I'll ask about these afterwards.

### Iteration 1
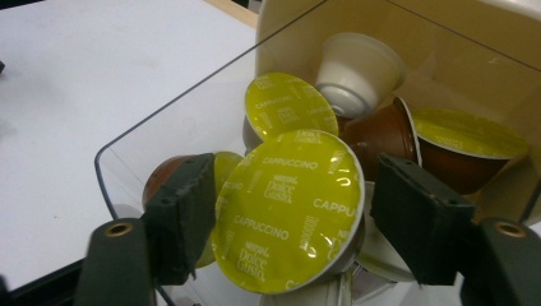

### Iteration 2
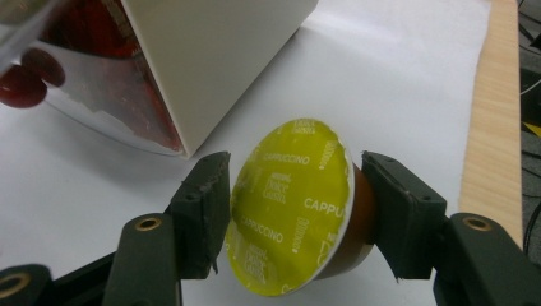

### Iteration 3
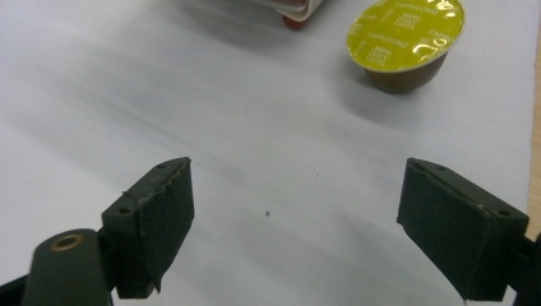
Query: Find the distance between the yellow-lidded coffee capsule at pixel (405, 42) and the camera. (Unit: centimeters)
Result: 14 cm, roughly.
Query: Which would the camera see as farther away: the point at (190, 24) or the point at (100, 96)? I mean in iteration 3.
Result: The more distant is the point at (190, 24).
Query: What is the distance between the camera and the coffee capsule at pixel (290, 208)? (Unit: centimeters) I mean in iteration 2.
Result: Its depth is about 8 cm.
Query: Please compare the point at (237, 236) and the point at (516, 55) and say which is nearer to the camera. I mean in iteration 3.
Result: That's the point at (237, 236).
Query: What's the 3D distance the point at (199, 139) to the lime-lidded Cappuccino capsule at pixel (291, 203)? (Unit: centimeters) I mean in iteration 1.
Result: I'd say 23 cm.
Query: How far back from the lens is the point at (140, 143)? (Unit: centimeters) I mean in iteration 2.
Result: Around 15 cm.
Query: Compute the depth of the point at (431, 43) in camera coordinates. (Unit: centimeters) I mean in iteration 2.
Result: The point at (431, 43) sits about 22 cm away.
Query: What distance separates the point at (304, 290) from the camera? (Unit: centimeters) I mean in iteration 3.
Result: 11 cm.
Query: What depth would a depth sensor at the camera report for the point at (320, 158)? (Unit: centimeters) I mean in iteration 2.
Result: Looks like 8 cm.
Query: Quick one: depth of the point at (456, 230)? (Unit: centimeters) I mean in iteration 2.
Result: Around 6 cm.
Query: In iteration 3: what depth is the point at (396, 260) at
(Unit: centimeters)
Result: Looks like 12 cm.
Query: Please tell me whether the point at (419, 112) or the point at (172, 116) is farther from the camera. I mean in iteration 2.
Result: The point at (419, 112).
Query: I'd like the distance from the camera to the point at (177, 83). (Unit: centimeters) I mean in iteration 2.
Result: About 10 cm from the camera.
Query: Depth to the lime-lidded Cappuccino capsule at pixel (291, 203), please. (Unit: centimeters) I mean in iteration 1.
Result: Estimated at 8 cm.
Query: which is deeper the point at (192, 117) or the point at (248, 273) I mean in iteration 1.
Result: Looks like the point at (192, 117).
